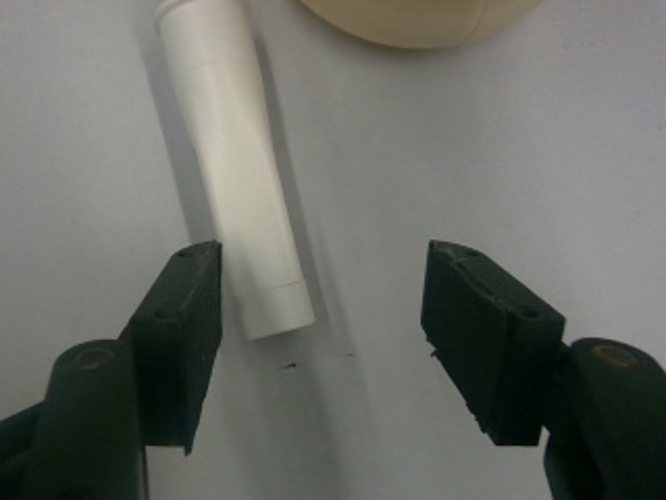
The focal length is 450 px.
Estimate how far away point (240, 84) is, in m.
0.125
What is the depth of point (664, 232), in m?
0.145
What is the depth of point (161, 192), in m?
0.132
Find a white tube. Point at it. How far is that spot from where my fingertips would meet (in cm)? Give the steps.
Where the fingertips would meet: at (317, 284), depth ~ 11.2 cm
White tube: at (234, 169), depth ~ 12.5 cm
Ahead = object depth - fingertip depth = 12.5 - 11.2 = 1.3 cm
Right of the fingertips ~ -2.2 cm
Down from the fingertips ~ -3.1 cm
Straight-line distance = sqrt(ahead**2 + right**2 + down**2) = sqrt(1.3**2 + (-2.2)**2 + (-3.1)**2) = 4.0 cm
